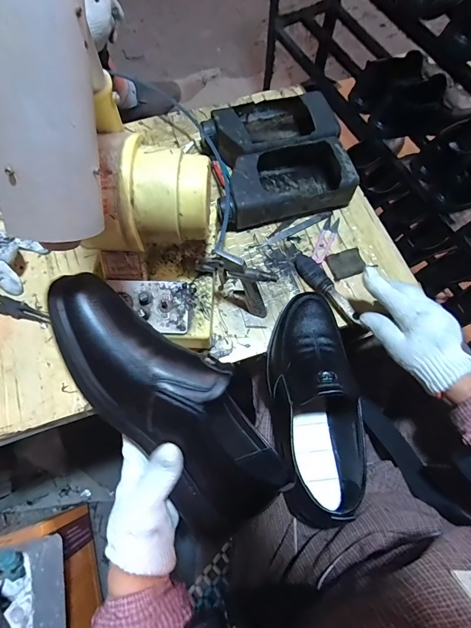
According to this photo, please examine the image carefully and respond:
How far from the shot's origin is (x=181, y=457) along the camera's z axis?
290mm

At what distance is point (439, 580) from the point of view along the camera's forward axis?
22.1 cm

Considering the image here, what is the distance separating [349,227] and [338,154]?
11.9cm

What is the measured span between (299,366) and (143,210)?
251 millimetres

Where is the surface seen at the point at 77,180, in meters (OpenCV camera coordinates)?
(-0.102, -0.086, 0.219)

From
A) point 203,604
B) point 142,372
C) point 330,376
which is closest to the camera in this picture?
point 142,372

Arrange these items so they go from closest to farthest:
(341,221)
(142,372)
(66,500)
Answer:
(142,372)
(341,221)
(66,500)

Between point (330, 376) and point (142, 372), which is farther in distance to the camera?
point (330, 376)

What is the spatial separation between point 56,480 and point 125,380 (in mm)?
780

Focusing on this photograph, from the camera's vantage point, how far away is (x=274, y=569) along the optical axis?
383 millimetres

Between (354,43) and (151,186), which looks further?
(354,43)

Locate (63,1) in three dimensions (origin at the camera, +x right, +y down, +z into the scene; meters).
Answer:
(-0.089, -0.161, 0.175)

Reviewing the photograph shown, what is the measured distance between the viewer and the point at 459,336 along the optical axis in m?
0.39

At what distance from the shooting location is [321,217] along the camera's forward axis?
1.893 feet

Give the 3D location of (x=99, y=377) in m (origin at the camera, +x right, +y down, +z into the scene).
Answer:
(-0.115, 0.053, 0.285)

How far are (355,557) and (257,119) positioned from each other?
2.226 ft

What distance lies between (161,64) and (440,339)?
1685 mm

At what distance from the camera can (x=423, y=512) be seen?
0.38 meters

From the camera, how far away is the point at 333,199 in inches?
21.90

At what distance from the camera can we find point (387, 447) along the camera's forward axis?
46.1 cm

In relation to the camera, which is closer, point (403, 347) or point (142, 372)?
point (142, 372)

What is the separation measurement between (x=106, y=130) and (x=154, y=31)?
1639mm

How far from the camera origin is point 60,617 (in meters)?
0.57
